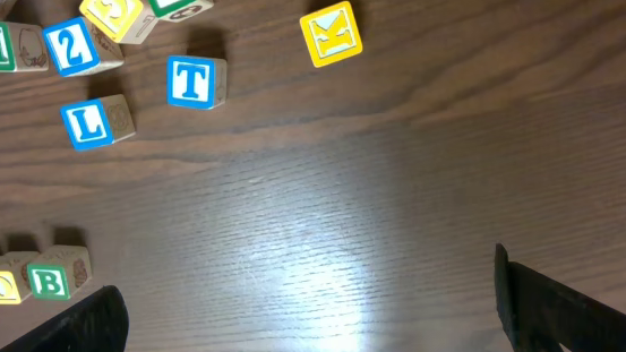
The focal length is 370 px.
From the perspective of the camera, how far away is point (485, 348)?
314mm

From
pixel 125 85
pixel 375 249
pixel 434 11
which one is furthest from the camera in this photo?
pixel 375 249

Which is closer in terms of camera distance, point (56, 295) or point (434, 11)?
point (434, 11)

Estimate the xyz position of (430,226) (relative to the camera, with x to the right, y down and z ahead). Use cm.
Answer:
(8.9, 3.9, 28.3)

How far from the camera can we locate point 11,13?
244mm

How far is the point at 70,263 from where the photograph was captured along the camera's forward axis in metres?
0.276

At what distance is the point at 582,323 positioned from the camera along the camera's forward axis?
0.069 m

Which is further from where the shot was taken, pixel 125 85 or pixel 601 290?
pixel 601 290

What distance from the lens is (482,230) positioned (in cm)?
28.2

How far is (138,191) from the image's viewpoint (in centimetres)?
28.2

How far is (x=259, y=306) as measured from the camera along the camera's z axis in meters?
0.310

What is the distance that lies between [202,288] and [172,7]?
0.217 m

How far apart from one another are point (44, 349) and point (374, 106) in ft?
0.743

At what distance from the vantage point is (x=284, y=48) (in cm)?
24.6

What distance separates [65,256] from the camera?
0.923 feet

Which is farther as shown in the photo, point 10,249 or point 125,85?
point 10,249

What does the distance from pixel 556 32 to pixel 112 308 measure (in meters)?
0.284

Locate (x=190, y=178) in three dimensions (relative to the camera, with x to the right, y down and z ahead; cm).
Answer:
(-9.4, 0.2, 27.8)

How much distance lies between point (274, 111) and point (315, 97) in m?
0.030

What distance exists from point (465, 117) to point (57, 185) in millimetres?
315

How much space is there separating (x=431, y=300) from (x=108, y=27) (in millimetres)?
305

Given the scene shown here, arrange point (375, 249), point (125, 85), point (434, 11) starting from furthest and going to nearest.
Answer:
point (375, 249)
point (125, 85)
point (434, 11)

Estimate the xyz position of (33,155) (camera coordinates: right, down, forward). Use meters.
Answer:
(-0.219, -0.016, 0.276)
